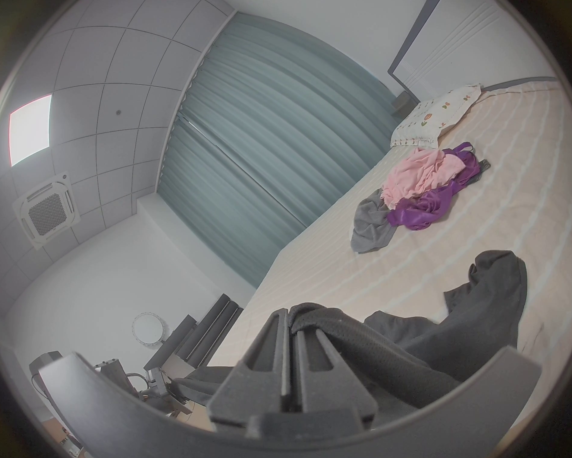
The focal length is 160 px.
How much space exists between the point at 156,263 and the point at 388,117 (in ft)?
12.39

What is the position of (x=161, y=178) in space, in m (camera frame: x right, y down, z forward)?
(-2.329, -0.952, 2.381)

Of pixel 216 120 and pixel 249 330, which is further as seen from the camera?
pixel 216 120

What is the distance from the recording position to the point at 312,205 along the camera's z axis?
176.6 cm

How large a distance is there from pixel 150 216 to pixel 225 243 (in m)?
1.49

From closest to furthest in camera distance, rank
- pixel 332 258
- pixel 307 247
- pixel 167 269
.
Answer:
1. pixel 332 258
2. pixel 307 247
3. pixel 167 269

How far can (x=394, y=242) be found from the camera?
0.37m

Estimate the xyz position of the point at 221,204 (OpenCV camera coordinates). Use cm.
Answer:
(-93.2, -35.3, 216.4)

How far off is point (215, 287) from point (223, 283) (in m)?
0.14

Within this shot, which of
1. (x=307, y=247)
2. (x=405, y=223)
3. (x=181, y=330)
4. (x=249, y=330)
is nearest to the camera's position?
(x=405, y=223)

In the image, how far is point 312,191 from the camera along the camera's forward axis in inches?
66.63

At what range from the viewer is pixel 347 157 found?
1424 mm

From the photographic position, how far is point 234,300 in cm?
242.1

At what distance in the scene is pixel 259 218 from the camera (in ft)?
6.76

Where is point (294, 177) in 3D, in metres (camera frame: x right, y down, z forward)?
(0.098, -0.568, 1.682)

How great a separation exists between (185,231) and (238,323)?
230.9cm

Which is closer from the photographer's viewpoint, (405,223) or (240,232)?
(405,223)

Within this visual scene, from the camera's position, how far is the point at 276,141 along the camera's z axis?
1564mm

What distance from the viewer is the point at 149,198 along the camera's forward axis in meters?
2.39

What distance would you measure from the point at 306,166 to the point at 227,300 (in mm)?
2351

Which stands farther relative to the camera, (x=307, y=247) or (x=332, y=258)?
(x=307, y=247)

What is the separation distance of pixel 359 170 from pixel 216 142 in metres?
1.74

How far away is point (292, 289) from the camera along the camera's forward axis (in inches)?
27.51
